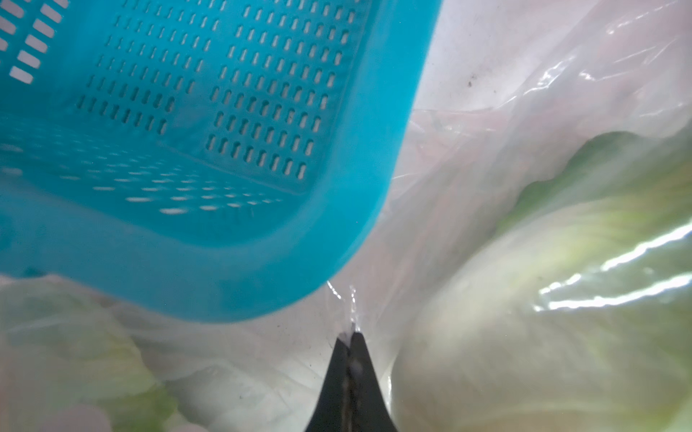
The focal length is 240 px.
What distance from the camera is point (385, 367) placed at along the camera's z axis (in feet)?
0.47

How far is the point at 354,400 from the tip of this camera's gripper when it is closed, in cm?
3.0

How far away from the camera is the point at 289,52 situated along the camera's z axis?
0.539 ft

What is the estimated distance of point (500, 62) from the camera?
0.504ft

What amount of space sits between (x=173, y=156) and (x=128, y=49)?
0.283 ft

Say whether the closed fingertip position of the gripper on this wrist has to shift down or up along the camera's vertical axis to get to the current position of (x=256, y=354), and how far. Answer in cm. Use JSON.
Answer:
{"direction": "down", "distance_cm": 3.0}

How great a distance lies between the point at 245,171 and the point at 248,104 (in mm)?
43

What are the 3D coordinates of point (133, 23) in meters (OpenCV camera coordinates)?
(-0.154, -0.127, 0.173)

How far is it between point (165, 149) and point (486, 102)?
20.9 cm

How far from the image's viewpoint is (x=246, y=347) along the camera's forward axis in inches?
5.73

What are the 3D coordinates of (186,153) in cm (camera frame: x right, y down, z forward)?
(-10.6, -3.7, 16.0)

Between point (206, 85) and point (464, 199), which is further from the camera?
point (206, 85)

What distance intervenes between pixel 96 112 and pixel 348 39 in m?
0.18

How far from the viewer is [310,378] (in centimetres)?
14.2

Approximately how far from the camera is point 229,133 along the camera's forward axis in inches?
6.28

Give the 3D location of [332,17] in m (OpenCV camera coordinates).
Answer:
(-0.010, -0.125, 0.165)

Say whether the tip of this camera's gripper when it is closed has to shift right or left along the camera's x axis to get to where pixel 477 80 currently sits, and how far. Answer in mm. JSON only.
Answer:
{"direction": "right", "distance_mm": 82}

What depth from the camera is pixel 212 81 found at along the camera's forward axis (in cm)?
16.5

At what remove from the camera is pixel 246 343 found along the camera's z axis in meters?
0.15

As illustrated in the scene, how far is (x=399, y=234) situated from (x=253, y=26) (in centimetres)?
16.7

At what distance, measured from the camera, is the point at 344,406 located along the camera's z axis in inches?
2.49

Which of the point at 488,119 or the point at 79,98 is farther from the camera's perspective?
the point at 79,98

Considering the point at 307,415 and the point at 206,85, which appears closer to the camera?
the point at 307,415

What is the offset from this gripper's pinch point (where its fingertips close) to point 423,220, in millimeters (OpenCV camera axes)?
(46, -46, 49)

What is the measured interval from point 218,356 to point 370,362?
0.12 meters
